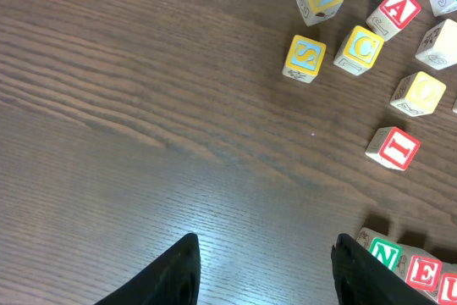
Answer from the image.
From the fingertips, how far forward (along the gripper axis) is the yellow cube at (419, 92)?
Approx. 17.5 cm
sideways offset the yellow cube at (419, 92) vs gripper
14.1 cm right
